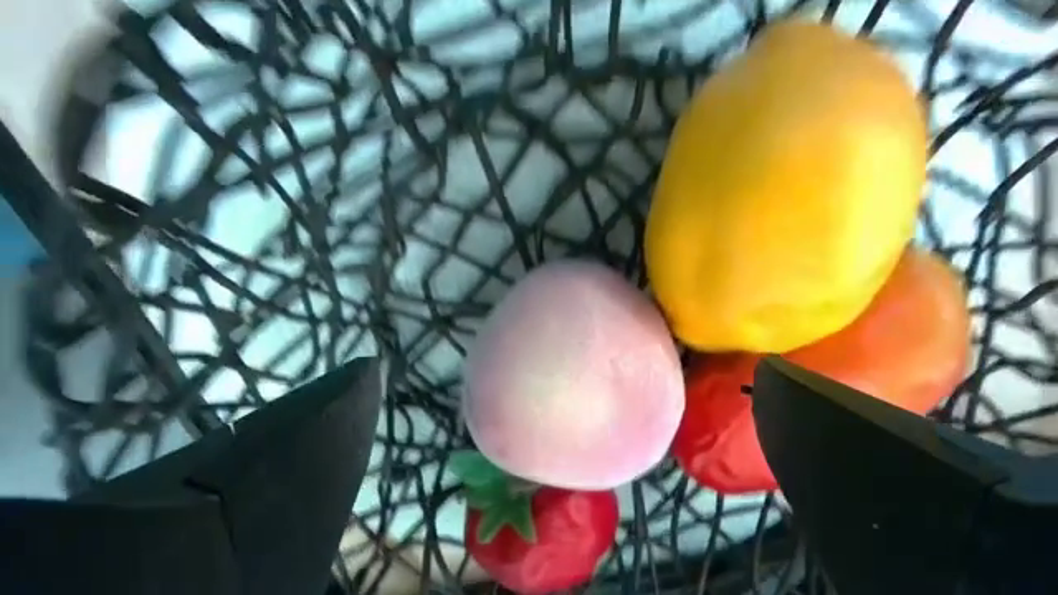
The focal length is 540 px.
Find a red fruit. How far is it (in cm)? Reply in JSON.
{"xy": [541, 529], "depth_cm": 21.3}
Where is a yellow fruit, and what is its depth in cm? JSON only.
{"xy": [784, 207], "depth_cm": 14.6}
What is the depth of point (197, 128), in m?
0.19
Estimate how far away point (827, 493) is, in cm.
8.4
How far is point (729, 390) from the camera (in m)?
0.21
